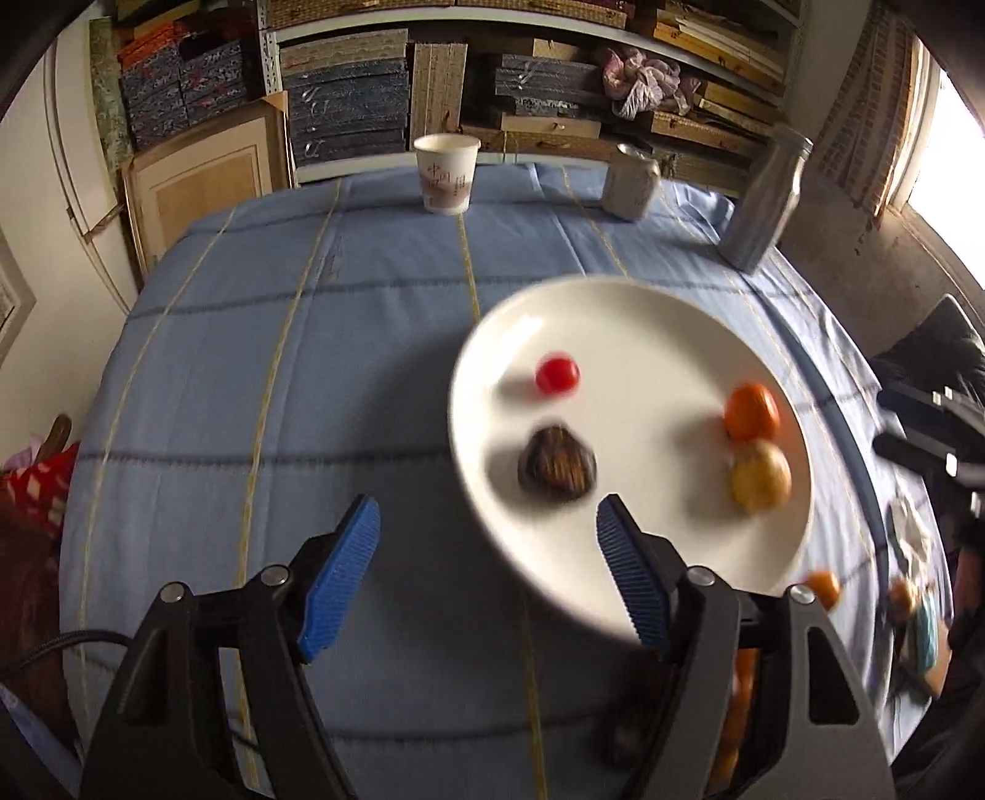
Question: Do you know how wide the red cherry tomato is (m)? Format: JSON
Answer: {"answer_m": 0.028}

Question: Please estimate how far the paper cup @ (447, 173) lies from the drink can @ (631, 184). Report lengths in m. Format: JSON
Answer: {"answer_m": 0.219}

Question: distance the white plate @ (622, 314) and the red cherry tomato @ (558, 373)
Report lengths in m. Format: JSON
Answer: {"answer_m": 0.101}

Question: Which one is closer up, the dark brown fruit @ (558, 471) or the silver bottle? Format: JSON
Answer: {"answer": "dark brown fruit"}

